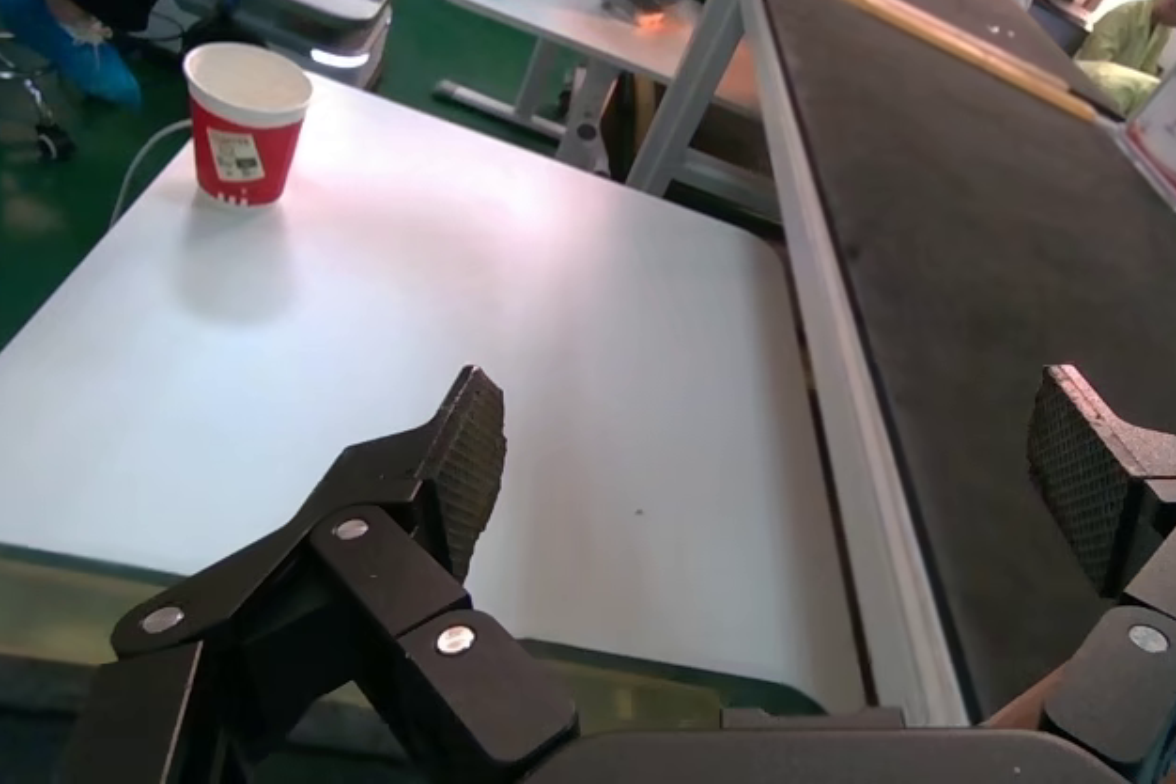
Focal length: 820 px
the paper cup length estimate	12.0cm
